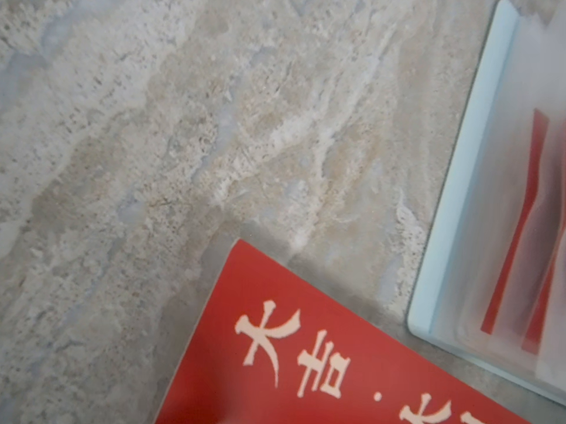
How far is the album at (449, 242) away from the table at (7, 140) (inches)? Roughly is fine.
Approximately 7in
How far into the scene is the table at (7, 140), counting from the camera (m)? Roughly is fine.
Approximately 0.09m
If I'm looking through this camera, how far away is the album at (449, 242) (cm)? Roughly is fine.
Approximately 18cm
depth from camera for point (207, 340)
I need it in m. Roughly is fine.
Approximately 0.10m
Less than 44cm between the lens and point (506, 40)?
Yes
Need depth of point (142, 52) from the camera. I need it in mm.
Approximately 105mm
